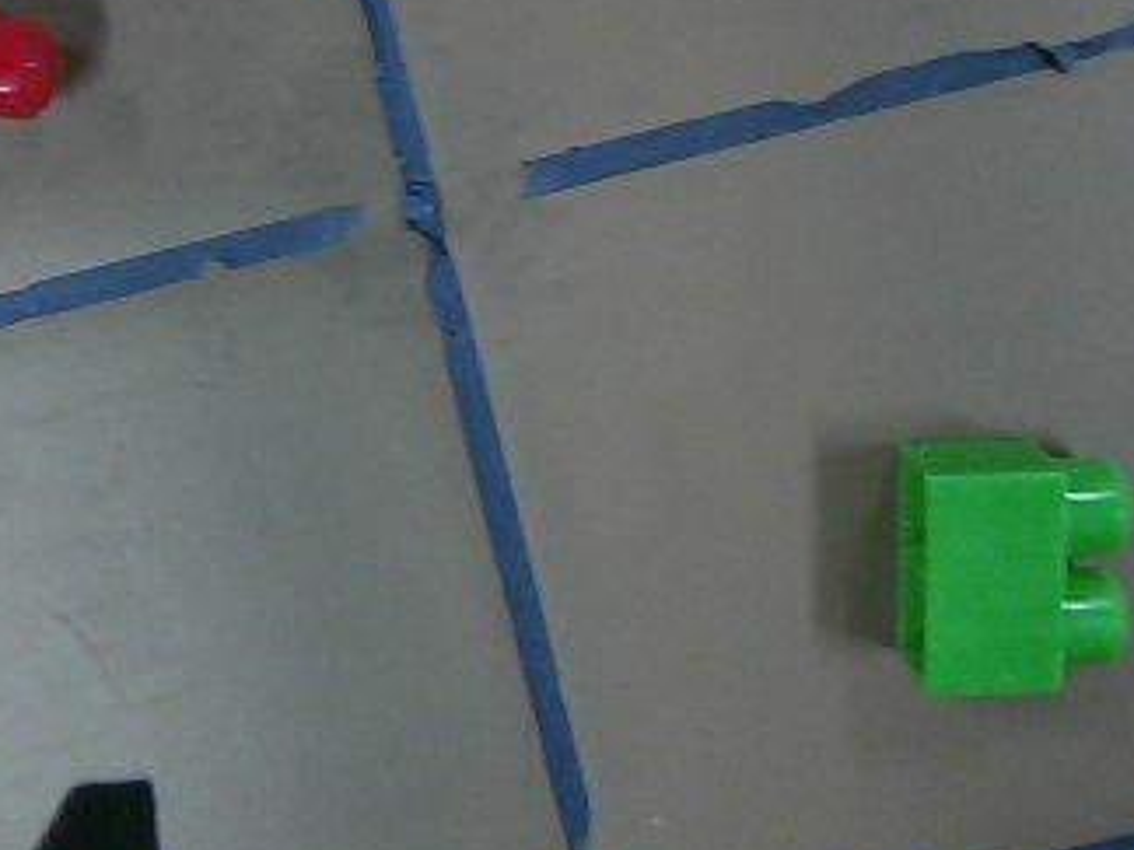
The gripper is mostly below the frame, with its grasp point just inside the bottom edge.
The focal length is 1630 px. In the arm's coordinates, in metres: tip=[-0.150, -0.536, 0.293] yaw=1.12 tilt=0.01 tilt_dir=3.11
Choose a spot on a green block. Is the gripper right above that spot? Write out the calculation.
Green block: at (1002, 515)
Where the gripper would land: (577, 328)
Error right in the image: about 0.112 m
Error up in the image: about -0.049 m
Image right, in the arm's axes = (cos(yaw), sin(yaw)) = (cos(1.12), sin(1.12)) = (0.436, 0.900)
Image up, in the arm's axes = (-sin(yaw), cos(yaw)) = (-0.900, 0.436)
Move = error right * image right + error up * image up = 0.112 * (0.436, 0.900) + (-0.049) * (-0.900, 0.436) = (0.093, 0.079) m
Goal = tip + move = (-0.150, -0.536) + (0.093, 0.079) = (-0.057, -0.457) m
Distance to move = sqrt(0.093^2 + 0.079^2) = 0.122 m
Lined up (within 0.02 m)? 0.122 >= 0.02, so no
